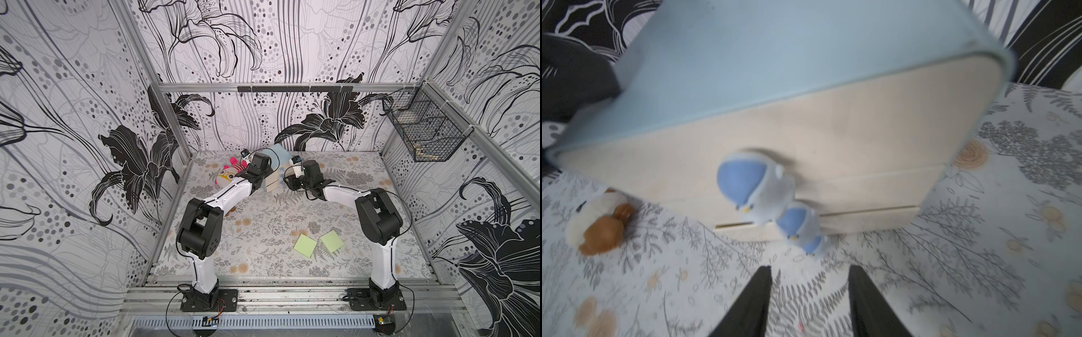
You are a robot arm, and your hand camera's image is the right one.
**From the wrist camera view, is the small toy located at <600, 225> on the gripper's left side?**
Yes.

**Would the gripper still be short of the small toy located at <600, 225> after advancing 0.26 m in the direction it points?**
No.

